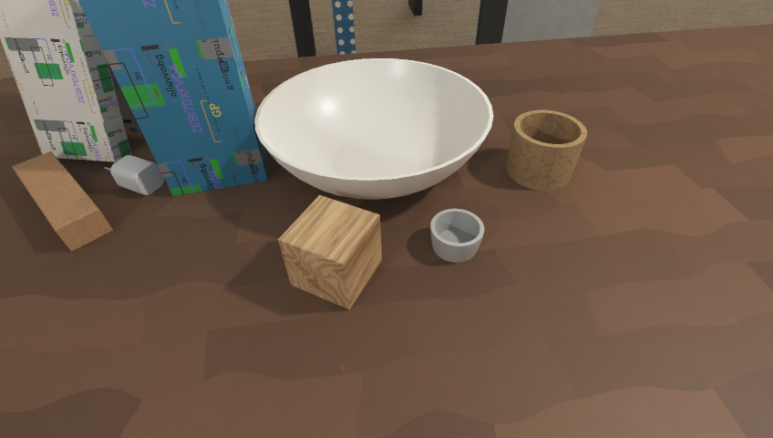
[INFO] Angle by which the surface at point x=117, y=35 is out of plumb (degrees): 0
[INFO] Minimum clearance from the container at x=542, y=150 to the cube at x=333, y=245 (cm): 14
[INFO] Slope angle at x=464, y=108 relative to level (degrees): 60
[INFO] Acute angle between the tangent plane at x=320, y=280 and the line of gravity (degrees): 0
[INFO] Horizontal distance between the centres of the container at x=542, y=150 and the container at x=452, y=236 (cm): 12
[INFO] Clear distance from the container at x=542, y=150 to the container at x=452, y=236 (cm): 7
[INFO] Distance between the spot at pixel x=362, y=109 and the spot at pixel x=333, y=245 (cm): 21
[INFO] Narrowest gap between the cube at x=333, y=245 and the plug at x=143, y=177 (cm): 17
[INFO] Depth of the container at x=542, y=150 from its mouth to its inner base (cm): 4
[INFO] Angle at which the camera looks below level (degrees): 44
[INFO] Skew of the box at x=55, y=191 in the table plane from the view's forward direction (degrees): 45
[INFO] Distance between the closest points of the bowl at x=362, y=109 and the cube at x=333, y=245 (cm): 1
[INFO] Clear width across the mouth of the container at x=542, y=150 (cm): 5
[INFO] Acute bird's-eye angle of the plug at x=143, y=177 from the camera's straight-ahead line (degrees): 64
